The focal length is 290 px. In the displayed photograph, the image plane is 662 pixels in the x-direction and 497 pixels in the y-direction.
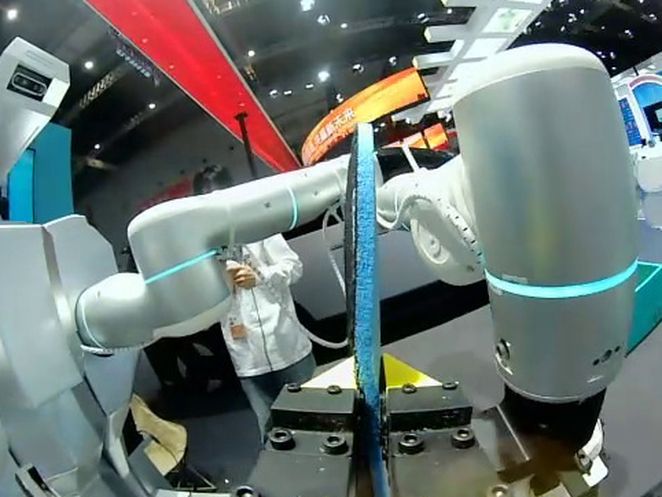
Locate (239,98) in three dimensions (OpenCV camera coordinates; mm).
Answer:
(-2051, -3188, 5466)

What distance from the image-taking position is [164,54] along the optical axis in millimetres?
3635

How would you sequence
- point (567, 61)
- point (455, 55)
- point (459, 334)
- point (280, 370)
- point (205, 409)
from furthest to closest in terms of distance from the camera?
point (455, 55), point (205, 409), point (280, 370), point (459, 334), point (567, 61)

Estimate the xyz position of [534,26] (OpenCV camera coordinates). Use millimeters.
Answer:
(4433, -5257, 3979)

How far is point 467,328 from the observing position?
854mm

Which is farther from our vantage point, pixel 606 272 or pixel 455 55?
pixel 455 55

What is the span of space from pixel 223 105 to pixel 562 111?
258.38 inches

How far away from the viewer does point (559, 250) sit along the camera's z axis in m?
0.092

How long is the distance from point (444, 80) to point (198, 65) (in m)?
5.538

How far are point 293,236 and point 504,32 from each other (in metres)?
6.612

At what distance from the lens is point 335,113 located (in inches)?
252.86

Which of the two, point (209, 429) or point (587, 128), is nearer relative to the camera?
point (587, 128)

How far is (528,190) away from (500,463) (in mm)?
184

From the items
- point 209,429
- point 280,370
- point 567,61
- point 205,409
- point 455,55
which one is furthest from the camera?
point 455,55

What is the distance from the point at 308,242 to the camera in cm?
270.7

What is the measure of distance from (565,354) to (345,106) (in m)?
7.101

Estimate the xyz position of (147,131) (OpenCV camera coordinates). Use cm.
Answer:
(-432.6, -265.6, 537.1)

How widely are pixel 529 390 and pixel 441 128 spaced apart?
274.22 inches

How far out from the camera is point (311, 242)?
8.874 ft

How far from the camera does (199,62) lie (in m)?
4.255

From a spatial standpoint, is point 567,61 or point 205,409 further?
point 205,409

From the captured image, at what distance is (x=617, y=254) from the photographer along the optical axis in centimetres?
7.7

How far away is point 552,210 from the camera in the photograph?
0.091 meters
